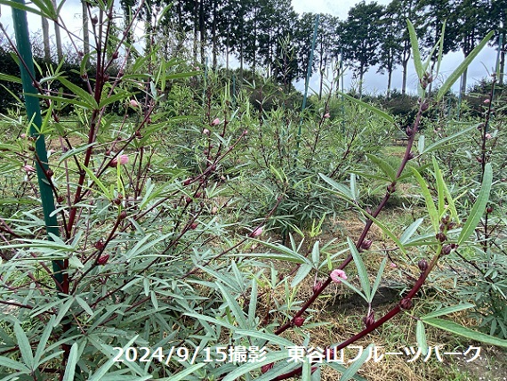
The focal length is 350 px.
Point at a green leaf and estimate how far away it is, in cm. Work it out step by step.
Location: (478, 206)
Opposite edges: (460, 244), (490, 163)
Span in the image = sqrt((490 - 460)**2 + (244 - 163)**2) = 86 px
Physical span ~ 11.0 cm
Depth = focal length * physical span / span in the image = 350 * 11.0 / 86 = 44.8 cm
